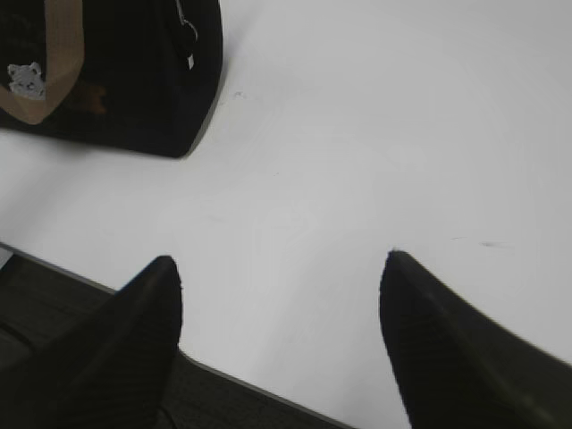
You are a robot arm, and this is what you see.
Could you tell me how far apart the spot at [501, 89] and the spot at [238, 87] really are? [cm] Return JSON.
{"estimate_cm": 29.6}
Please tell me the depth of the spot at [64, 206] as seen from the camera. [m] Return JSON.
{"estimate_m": 0.395}
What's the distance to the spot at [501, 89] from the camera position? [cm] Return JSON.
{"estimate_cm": 49.8}
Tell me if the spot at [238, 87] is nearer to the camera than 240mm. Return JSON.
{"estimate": false}
